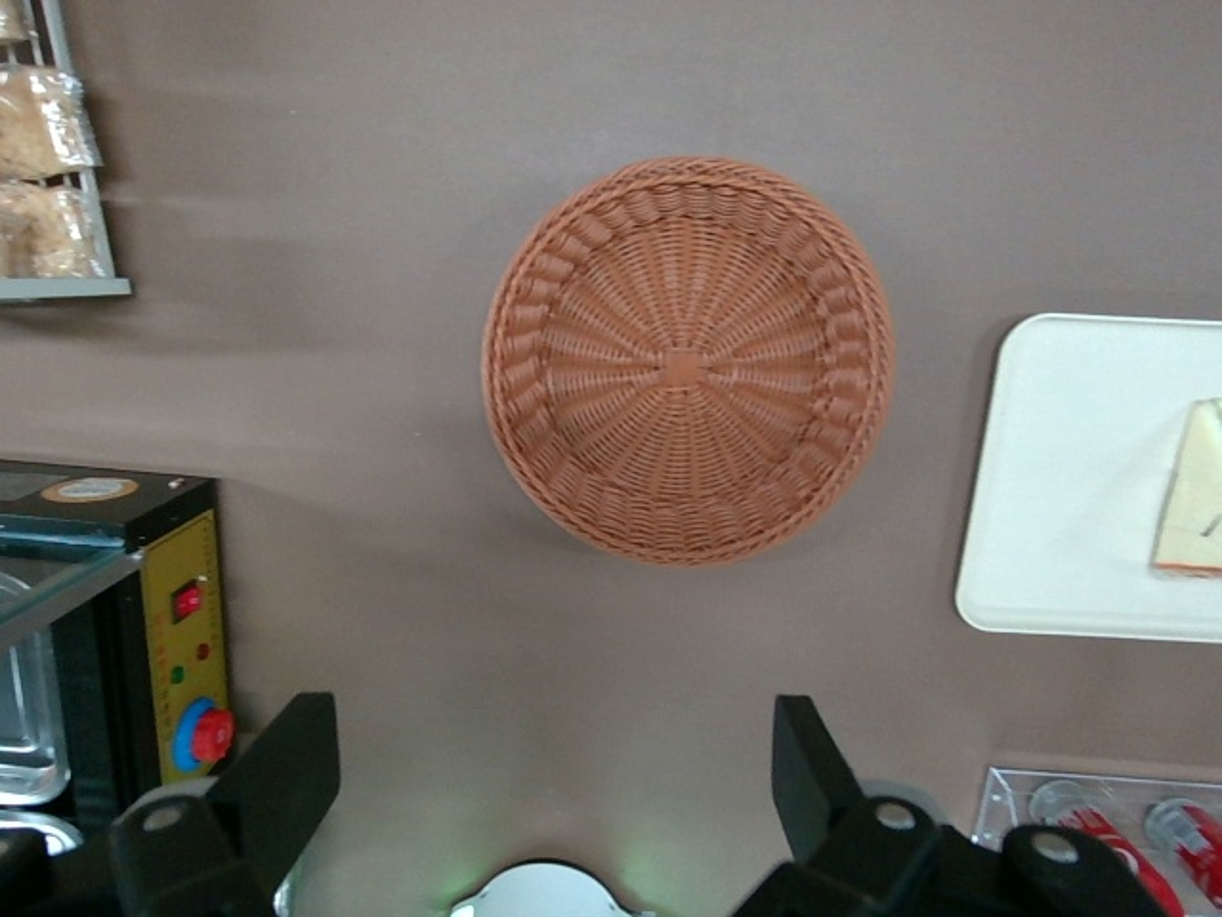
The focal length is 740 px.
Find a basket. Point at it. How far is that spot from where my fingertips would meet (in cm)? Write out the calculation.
Where the fingertips would meet: at (561, 705), depth: about 16.3 cm
Basket: at (690, 333), depth: about 56.5 cm
Ahead = object depth - fingertip depth = 56.5 - 16.3 = 40.2 cm
Right of the fingertips: about 6.9 cm
Down from the fingertips: about -15.5 cm
Distance = sqrt(ahead^2 + right^2 + down^2) = sqrt(40.2^2 + 6.9^2 + (-15.5)^2) = 43.6 cm
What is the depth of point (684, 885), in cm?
71.9
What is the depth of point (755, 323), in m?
0.561
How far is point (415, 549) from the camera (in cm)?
63.4
